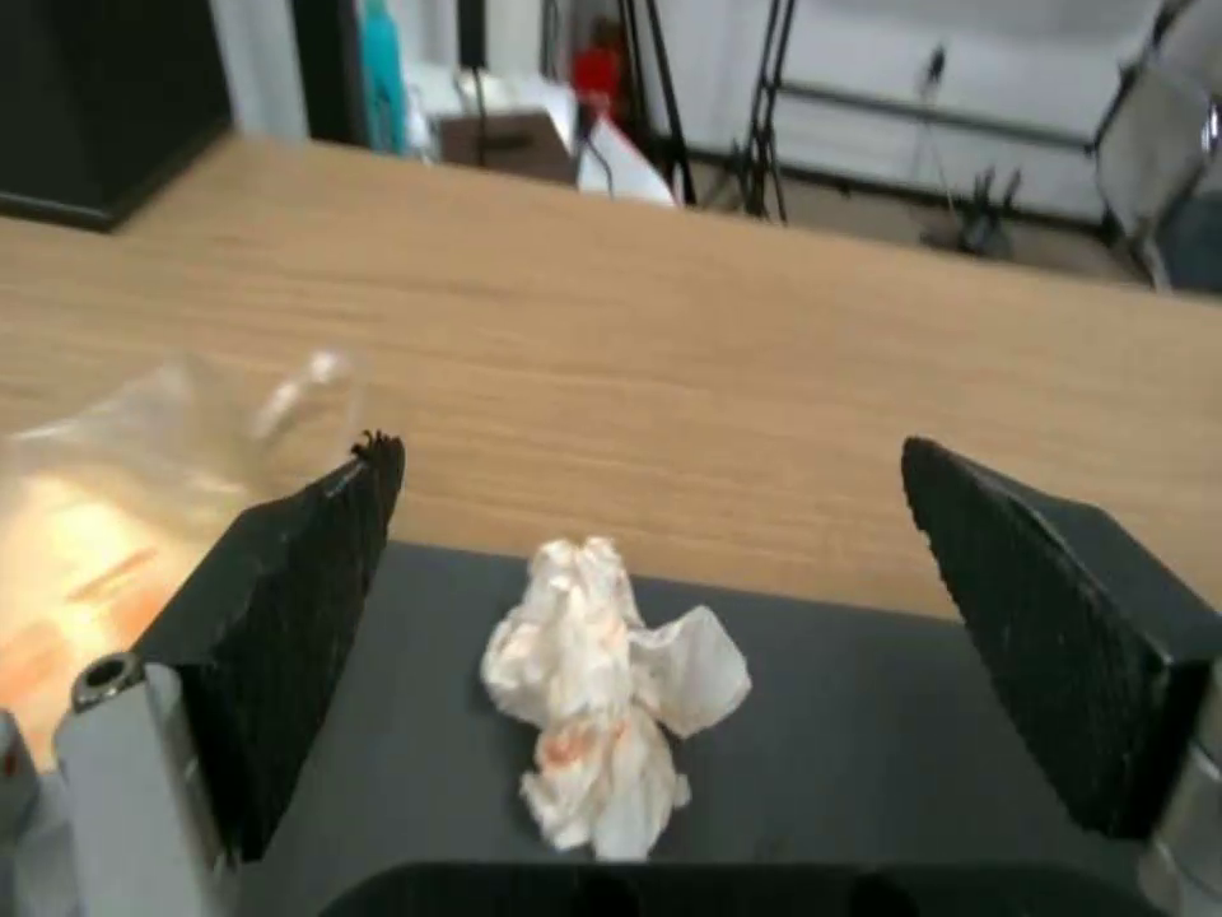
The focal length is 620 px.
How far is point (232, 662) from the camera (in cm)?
7.2
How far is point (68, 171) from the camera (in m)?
0.29
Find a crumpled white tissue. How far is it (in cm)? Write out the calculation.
Pixel: (612, 693)
Opposite edges: (487, 642), (668, 741)
Span in pixels = √((668 - 487)² + (741 - 642)²) = 206 px
Physical span ≈ 5.2 cm
Distance from the camera = focal length · physical span / span in pixels = 620 · 5.2 / 206 = 15.7 cm
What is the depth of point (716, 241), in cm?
37.6
